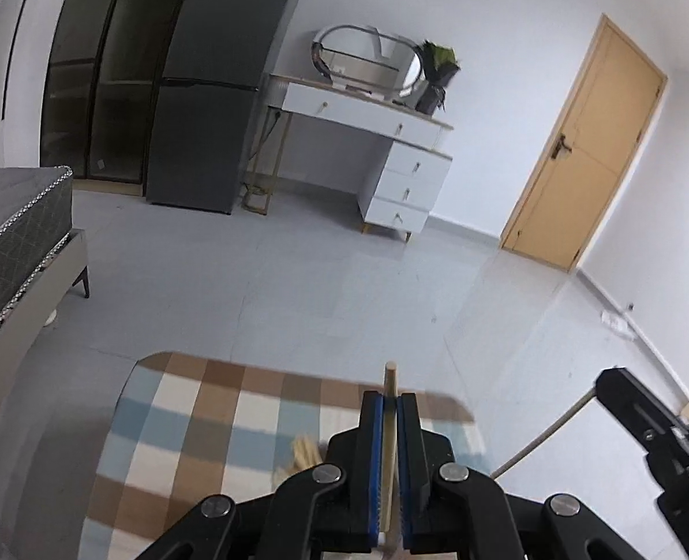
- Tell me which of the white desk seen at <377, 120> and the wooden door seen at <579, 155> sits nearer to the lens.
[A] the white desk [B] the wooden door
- A
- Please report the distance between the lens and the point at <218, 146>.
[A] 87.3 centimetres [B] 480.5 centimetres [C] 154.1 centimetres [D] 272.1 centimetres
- C
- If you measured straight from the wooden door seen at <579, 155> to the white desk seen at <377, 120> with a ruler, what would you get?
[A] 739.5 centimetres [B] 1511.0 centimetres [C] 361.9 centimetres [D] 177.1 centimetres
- D
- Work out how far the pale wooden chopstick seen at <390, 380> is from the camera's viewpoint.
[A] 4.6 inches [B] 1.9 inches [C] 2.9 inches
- A
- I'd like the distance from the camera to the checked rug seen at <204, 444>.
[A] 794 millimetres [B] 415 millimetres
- B
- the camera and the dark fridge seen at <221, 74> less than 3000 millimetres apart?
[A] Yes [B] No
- A
